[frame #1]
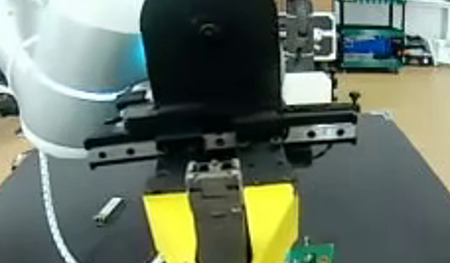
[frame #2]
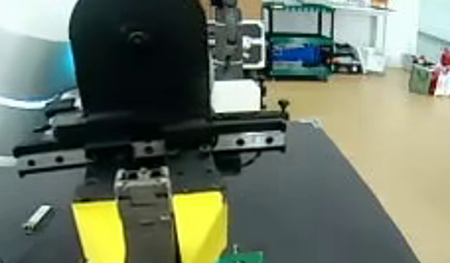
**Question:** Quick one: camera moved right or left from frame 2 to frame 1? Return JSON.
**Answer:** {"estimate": "left"}

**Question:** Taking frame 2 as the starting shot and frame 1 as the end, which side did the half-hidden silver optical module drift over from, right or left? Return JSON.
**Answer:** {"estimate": "left"}

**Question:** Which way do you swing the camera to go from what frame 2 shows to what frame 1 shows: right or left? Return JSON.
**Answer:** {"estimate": "left"}

